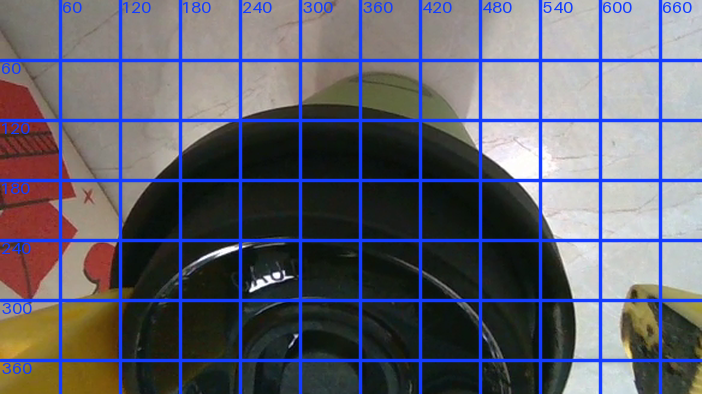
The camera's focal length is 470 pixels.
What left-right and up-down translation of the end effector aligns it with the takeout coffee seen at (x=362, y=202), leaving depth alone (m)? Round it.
Left by 0.00 metres, up by 0.03 metres.
